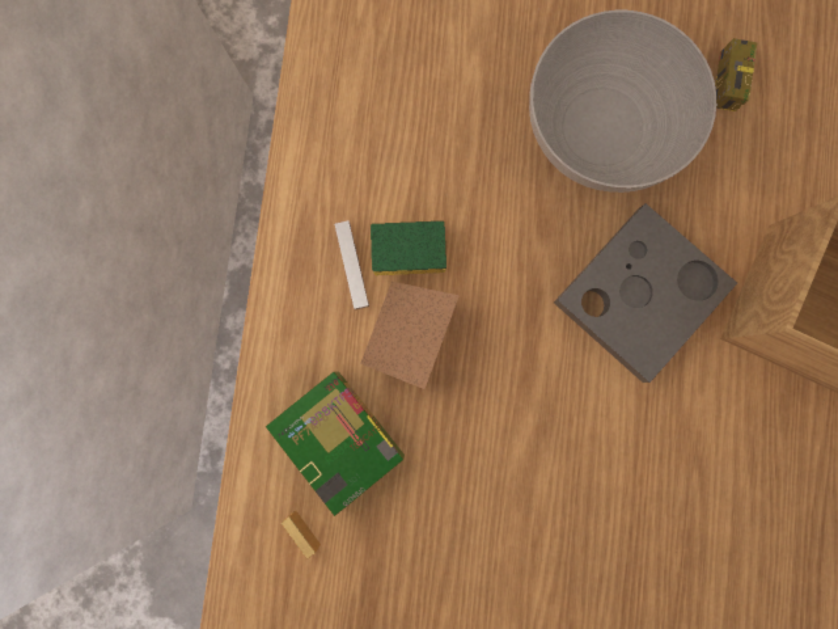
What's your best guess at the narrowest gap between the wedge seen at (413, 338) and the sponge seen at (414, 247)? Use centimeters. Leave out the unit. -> 0.8
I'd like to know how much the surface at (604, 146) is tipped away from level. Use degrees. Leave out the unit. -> 0
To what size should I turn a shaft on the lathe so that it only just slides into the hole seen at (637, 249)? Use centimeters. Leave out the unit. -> 2.3
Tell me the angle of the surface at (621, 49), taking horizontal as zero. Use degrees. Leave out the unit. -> 53
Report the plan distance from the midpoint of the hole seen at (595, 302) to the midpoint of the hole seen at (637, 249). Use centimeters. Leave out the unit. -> 8.4
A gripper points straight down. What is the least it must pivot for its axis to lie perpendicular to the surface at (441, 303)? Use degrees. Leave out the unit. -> 46
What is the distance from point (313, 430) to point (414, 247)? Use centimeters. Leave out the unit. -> 24.9
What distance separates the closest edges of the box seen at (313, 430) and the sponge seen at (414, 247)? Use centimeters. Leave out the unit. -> 12.9
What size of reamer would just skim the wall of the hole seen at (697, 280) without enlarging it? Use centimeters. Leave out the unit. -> 5.0
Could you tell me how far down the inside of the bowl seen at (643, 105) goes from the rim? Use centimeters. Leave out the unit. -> 8.5
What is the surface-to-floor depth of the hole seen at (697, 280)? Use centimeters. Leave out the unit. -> 1.3
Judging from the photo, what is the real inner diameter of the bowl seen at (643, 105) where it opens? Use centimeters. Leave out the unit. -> 20.8
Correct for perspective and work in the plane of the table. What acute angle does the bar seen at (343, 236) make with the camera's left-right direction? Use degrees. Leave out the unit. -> 76
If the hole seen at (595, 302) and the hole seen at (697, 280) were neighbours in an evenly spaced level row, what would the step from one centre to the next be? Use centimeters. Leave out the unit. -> 12.8
